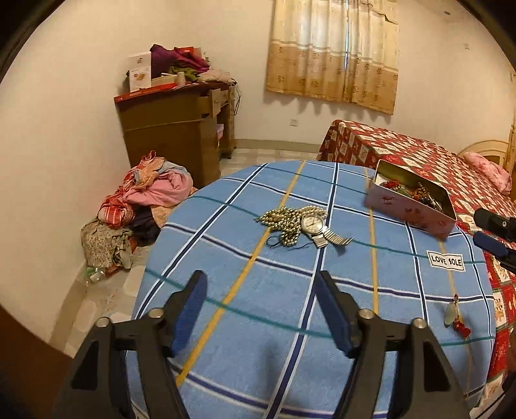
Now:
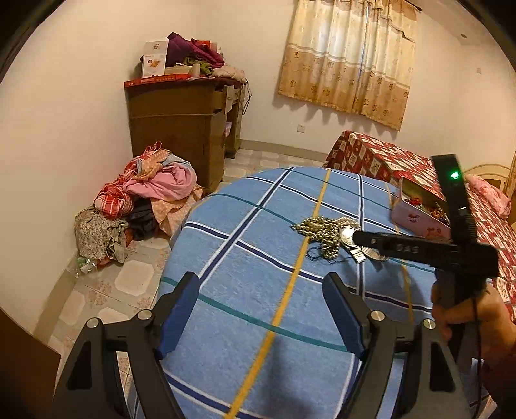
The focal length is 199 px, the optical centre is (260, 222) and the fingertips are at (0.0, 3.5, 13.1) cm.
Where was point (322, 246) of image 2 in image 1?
[281, 234]
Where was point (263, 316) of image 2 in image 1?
[216, 295]
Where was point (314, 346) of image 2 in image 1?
[259, 324]
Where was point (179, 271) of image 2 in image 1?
[156, 266]
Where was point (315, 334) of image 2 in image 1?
[262, 312]
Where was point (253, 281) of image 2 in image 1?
[212, 267]
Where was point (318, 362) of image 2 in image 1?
[261, 338]
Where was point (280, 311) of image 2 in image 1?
[232, 292]
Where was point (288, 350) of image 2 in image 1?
[234, 325]
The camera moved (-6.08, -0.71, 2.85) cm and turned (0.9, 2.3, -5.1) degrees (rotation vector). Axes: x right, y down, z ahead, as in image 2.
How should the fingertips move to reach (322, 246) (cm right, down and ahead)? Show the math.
In image 1: (281, 234)
Lens distortion: small
Corrected for the turn = (281, 234) rotated by (-0.9, -2.3, 5.1) degrees = (272, 239)
Parallax in x = 272 - 322 = -50 px
Pixels from centre = 272 - 260 = 12 px
Depth = (focal length × move right - pixels from centre × move ahead) / parallax = (199 × (-6.08) - 12 × 2.85) / (-50) = (-1209.92 - 34.2) / (-50) = -1244.12 / (-50) = 24.9 cm
Right of the camera ≈ 8.1 cm
Down from the camera ≈ 3.1 cm
Offset = (right, down, depth) - fingertips = (8.1, 3.1, 24.9) - (0.0, 3.5, 13.1) = (8.1, -0.4, 11.8) cm
Between the fingers? no
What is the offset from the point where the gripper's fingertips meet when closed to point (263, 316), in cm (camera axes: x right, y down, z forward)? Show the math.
In image 1: (216, 295)
Lens distortion: small
Corrected for the turn = (216, 295) rotated by (-0.9, -2.3, 5.1) degrees = (201, 295)
Parallax in x = 201 - 263 = -62 px
Pixels from centre = 201 - 260 = -59 px
Depth = (focal length × move right - pixels from centre × move ahead) / parallax = (199 × (-6.08) - (-59) × 2.85) / (-62) = (-1209.92 - (-168.15)) / (-62) = -1041.77 / (-62) = 16.8 cm
Right of the camera ≈ 0.3 cm
Down from the camera ≈ 8.6 cm
Offset = (right, down, depth) - fingertips = (0.3, 8.6, 16.8) - (0.0, 3.5, 13.1) = (0.3, 5.1, 3.7) cm
Between the fingers? no
